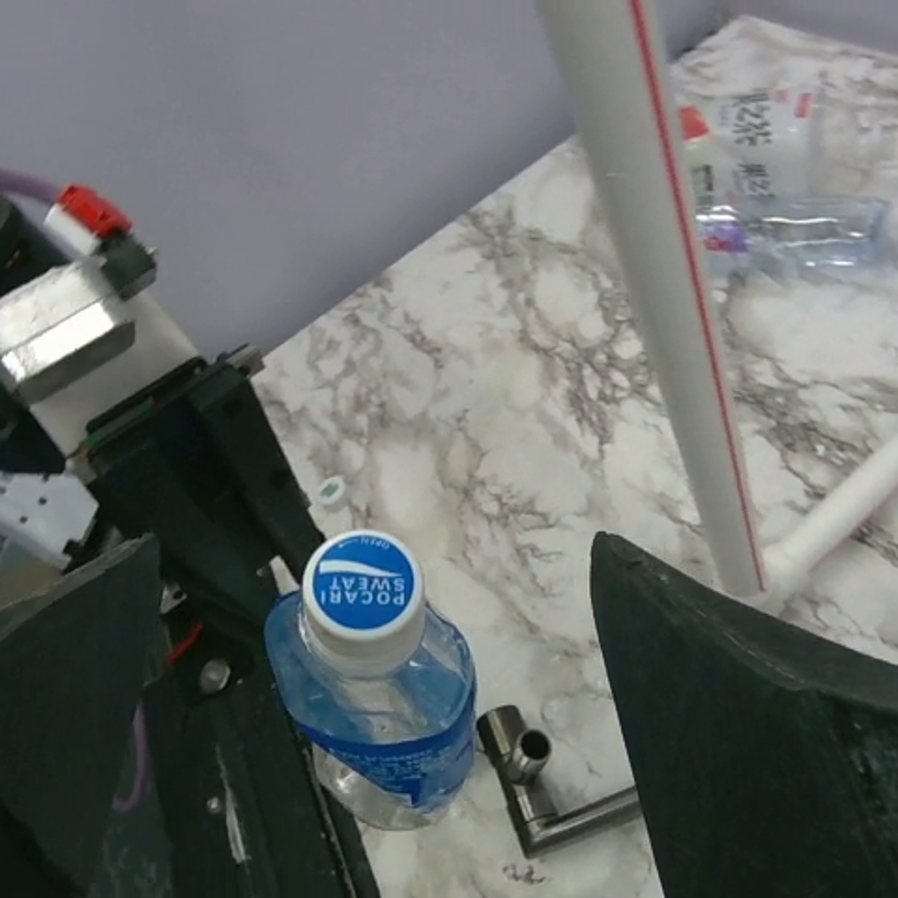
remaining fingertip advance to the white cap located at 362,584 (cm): 0.7
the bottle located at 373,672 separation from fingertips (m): 0.047
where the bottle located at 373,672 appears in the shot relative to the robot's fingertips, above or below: below
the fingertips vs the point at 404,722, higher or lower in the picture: higher
